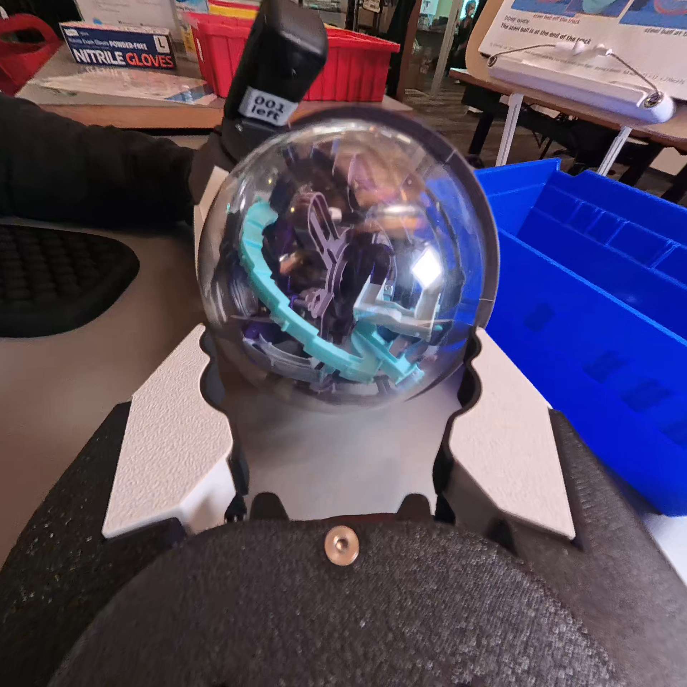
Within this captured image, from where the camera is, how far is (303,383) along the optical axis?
13.5cm

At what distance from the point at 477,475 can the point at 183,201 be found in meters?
0.365

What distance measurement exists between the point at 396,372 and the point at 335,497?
0.094 m

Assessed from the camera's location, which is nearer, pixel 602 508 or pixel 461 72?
pixel 602 508

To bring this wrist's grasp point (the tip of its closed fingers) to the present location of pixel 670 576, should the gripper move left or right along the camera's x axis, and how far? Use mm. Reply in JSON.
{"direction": "right", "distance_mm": 56}

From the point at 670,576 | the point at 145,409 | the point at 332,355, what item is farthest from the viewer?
the point at 332,355

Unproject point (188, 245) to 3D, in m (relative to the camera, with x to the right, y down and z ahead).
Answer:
(-0.175, -0.111, 0.325)

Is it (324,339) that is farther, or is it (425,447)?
(425,447)

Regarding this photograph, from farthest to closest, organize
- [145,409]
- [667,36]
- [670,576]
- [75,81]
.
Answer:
[75,81] → [667,36] → [145,409] → [670,576]

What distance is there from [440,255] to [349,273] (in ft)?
0.128

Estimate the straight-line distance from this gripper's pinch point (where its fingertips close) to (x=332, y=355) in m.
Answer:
0.038

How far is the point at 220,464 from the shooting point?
6.6cm

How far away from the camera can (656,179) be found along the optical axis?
296.3 cm

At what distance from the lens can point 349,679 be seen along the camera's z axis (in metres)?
0.037

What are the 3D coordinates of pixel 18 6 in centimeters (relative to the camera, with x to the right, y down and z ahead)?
(-207.3, -214.8, 184.0)

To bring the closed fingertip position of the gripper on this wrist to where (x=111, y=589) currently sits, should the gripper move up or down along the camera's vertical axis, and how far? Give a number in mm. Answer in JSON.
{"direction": "down", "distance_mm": 55}

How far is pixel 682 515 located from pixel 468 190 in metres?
0.232

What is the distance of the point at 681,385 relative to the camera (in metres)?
0.148

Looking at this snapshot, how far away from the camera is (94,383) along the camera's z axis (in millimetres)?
206

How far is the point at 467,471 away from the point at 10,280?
355 millimetres

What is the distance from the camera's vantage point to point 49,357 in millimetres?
216

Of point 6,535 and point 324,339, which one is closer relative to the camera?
point 324,339

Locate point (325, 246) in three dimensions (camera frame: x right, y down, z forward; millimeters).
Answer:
(-8, -41, 123)

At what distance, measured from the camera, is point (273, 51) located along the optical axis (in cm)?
17.9

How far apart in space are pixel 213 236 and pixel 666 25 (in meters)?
0.442

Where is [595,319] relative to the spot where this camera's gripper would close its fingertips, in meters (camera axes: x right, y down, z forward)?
(0.148, 0.000, 0.016)

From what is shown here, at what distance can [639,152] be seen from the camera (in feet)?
4.606
